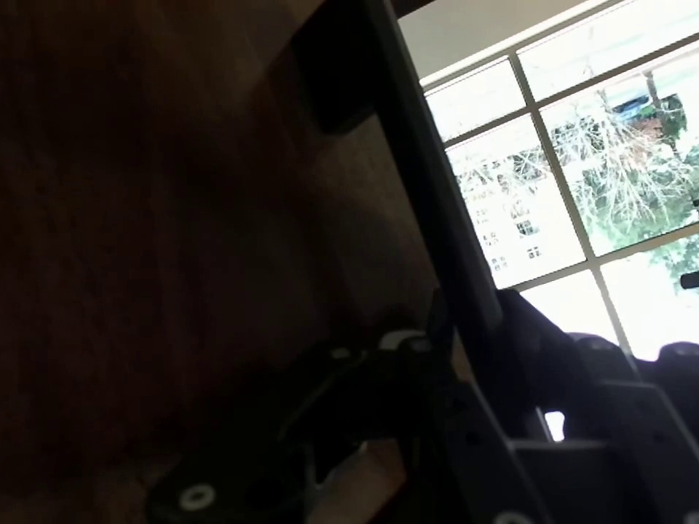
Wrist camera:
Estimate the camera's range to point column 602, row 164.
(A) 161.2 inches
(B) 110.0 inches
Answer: B
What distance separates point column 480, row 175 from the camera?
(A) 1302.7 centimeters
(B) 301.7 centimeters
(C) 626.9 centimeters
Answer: B
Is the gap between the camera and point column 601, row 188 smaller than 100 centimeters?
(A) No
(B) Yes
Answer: A
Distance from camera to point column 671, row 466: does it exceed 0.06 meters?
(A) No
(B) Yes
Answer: B
